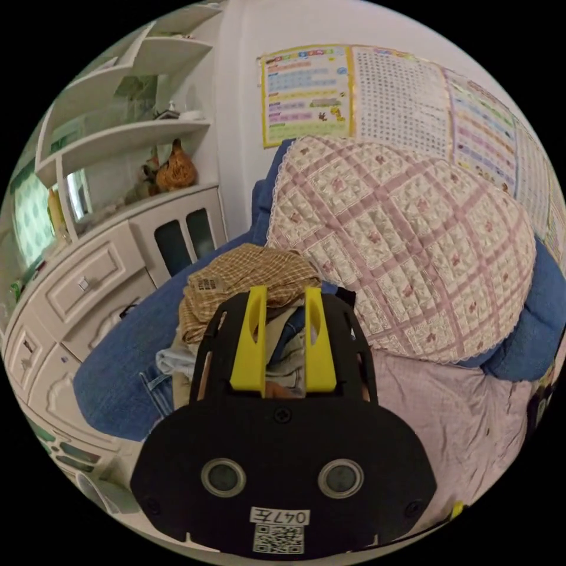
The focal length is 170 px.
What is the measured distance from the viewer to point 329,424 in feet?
0.145

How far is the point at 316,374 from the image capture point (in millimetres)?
67

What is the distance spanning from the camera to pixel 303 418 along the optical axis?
0.153ft

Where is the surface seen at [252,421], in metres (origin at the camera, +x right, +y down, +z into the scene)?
(-0.011, 0.045, 0.045)

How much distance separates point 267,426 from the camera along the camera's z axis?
1.73 inches

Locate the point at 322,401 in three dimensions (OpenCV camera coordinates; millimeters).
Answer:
(13, 41, 51)

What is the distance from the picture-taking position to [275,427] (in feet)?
0.144

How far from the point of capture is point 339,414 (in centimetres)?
4.7

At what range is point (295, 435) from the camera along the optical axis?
0.041 meters

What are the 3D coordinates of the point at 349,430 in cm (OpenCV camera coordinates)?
(2.2, 4.8, 4.2)

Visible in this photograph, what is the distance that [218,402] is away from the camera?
0.164 feet

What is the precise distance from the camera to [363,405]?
4.9cm
